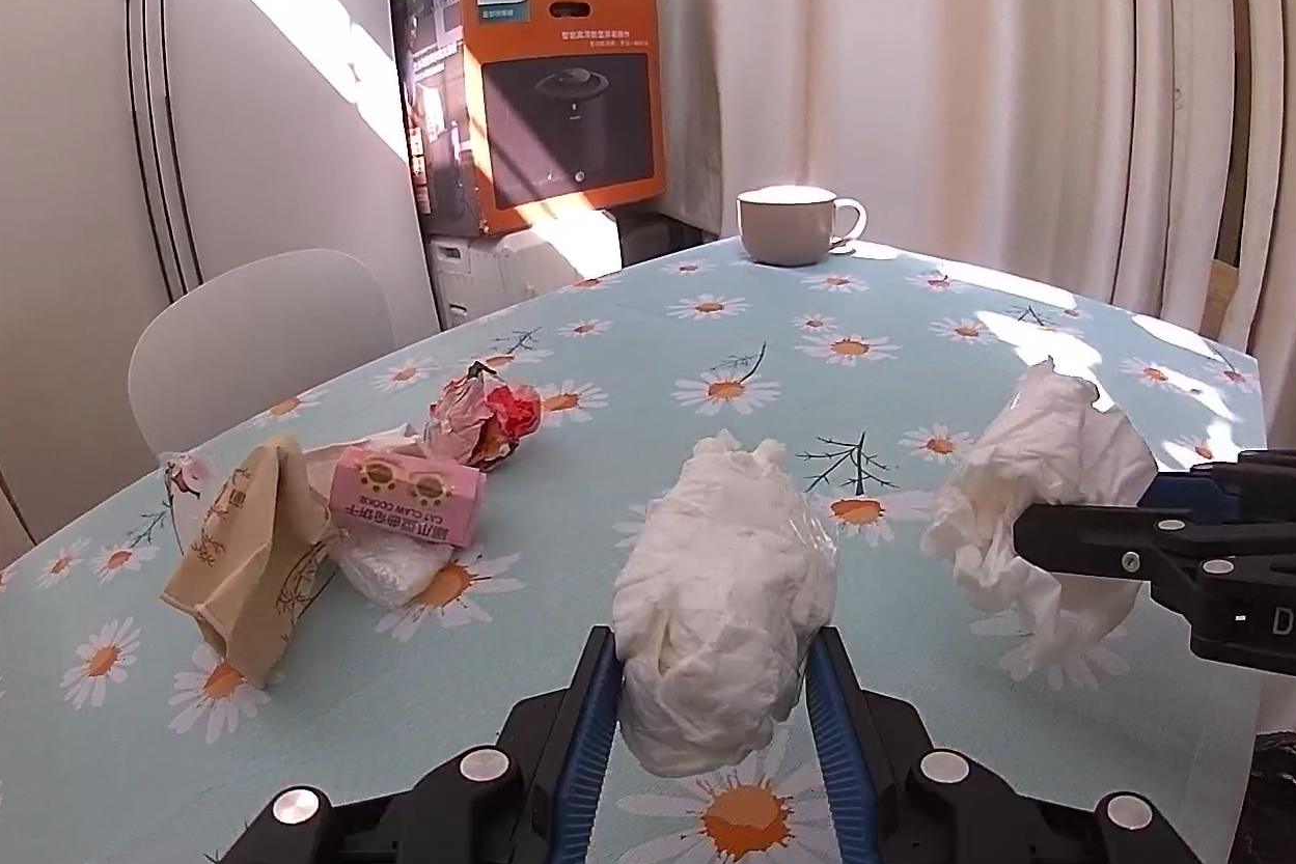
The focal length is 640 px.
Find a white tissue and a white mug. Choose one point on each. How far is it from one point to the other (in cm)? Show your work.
White tissue: pixel (725, 582), depth ~ 11.0 cm
White mug: pixel (783, 221), depth ~ 57.3 cm
Offset in the image plane ~ 28.0 cm
Depth offset = 57.3 - 11.0 = 46.3 cm
Straight-line distance = sqrt(offset in the image plane**2 + depth offset**2) = sqrt(28.0**2 + 46.3**2) = 54.1 cm
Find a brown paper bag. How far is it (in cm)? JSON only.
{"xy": [247, 573], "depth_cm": 17.5}
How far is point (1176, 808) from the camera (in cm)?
13.8
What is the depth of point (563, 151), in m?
1.028
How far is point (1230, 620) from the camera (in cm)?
9.1
